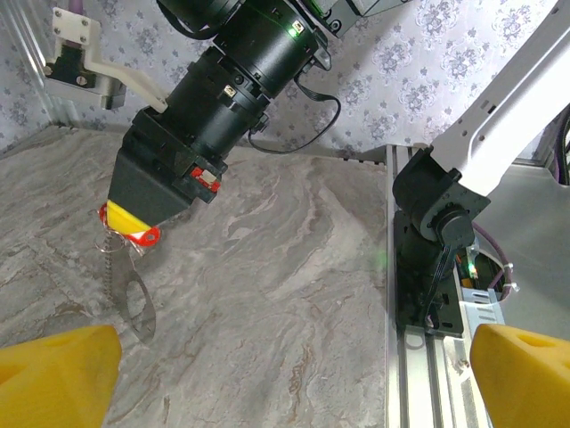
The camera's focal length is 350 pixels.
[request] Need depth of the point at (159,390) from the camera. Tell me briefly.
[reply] In camera coordinates, the point at (159,390) has a depth of 0.328 m.
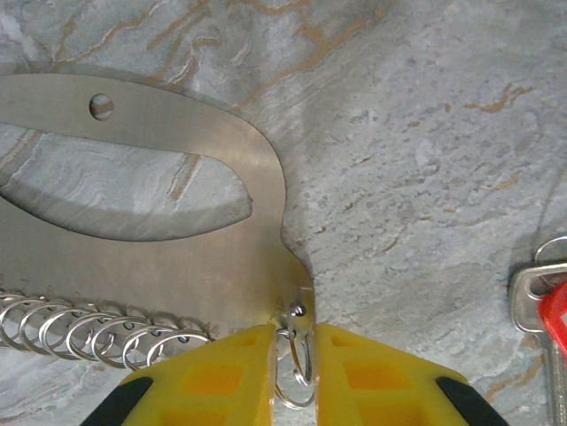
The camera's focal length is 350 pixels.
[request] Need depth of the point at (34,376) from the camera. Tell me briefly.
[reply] In camera coordinates, the point at (34,376) has a depth of 0.135 m.
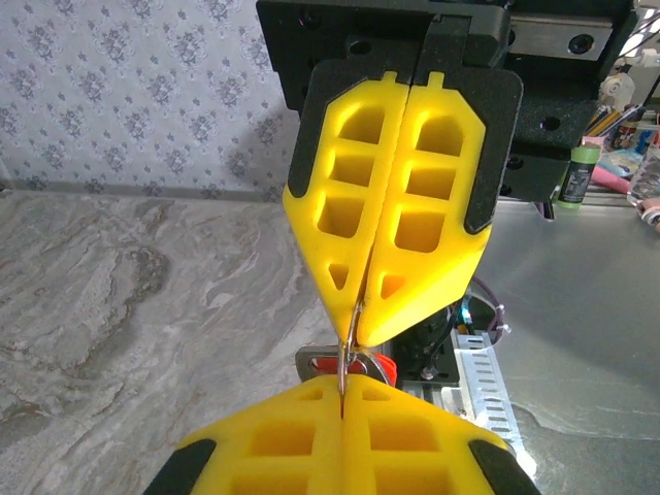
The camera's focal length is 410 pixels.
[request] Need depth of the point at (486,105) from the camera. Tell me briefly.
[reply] In camera coordinates, the point at (486,105) has a depth of 0.095 m.
